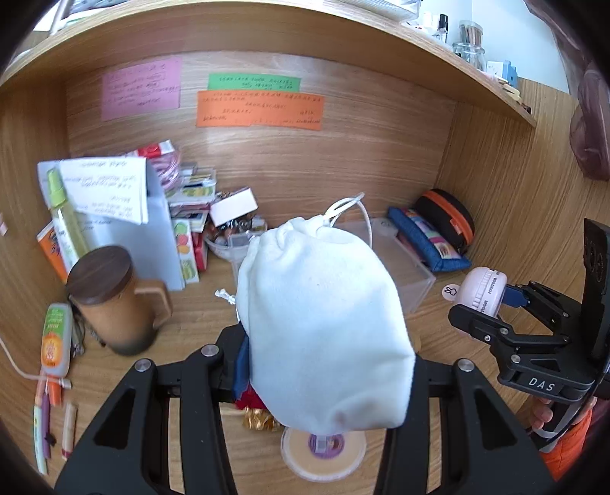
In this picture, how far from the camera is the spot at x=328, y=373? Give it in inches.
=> Approx. 2.8 inches.
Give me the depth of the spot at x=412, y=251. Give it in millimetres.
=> Approx. 450 millimetres.
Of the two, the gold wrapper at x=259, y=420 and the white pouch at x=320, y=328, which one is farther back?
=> The gold wrapper.
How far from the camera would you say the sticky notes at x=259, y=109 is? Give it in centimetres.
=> Approx. 32.2 centimetres.
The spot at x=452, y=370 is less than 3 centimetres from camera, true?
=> No.
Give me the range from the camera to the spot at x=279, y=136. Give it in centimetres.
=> Approx. 36.0 centimetres.
